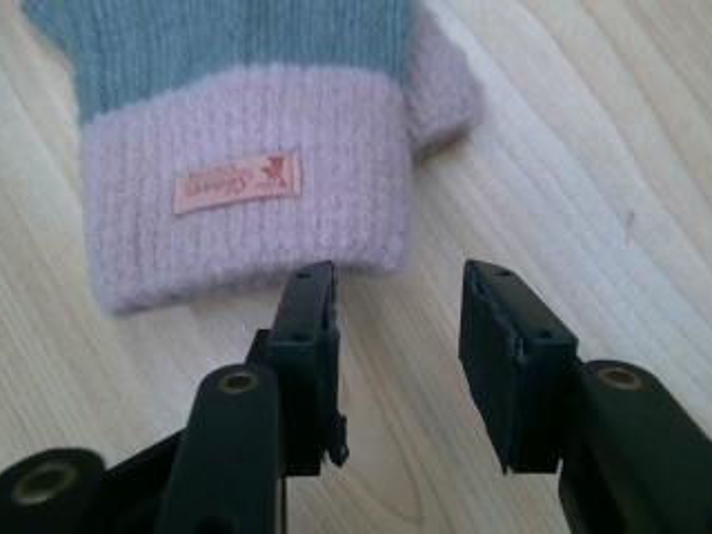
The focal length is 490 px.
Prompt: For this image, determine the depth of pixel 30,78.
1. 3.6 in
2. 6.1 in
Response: 2.

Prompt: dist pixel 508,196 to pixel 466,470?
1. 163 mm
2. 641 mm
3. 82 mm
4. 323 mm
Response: 3.

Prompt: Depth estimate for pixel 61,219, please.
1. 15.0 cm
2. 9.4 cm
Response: 1.

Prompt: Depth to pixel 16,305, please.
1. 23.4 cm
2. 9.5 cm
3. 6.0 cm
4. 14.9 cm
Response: 4.

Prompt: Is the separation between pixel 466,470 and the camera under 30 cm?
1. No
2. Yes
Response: 2.

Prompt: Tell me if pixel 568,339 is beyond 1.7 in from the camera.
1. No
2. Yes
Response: 2.

